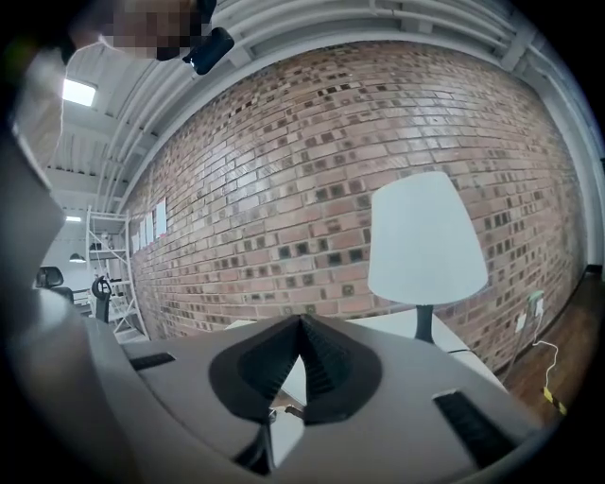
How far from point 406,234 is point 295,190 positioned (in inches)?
17.27

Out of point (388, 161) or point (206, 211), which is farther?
point (206, 211)

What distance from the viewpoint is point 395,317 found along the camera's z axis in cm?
38.1

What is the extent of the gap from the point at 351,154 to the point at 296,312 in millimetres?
637

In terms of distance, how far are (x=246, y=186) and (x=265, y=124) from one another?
0.333 meters

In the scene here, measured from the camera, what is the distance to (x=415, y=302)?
0.133 m

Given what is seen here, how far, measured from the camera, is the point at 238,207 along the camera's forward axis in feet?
1.977

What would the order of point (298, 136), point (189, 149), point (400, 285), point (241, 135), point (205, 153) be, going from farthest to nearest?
1. point (189, 149)
2. point (205, 153)
3. point (241, 135)
4. point (298, 136)
5. point (400, 285)

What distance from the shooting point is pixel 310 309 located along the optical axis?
0.510 meters

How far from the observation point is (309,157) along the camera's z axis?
0.509 metres

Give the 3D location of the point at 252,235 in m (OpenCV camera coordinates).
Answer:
(-0.205, -0.024, 0.581)

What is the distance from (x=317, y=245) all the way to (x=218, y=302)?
1.926 ft

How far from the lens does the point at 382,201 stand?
0.210m

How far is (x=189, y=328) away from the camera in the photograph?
75.5 centimetres

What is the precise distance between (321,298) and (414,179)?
0.458 meters

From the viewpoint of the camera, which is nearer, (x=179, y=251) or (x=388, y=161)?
(x=388, y=161)

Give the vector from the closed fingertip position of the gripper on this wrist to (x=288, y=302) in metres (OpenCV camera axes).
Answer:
(-0.044, 0.185, 0.430)

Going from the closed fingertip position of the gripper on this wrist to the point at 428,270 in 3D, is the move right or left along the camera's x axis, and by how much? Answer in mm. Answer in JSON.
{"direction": "right", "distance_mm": 154}

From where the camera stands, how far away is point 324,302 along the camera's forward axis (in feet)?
1.624

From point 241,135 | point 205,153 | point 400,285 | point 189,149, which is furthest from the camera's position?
point 189,149

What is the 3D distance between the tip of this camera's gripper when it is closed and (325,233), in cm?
40.6

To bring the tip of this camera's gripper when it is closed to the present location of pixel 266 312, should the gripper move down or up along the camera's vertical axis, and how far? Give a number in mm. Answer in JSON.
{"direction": "down", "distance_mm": 251}

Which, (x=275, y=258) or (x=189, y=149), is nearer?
(x=275, y=258)

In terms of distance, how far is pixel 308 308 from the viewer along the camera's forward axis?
51.3 cm

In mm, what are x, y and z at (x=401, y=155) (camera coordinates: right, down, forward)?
(361, -313, 409)

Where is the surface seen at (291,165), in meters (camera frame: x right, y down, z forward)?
(-0.040, -0.303, 0.530)

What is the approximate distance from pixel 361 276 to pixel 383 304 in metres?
0.131
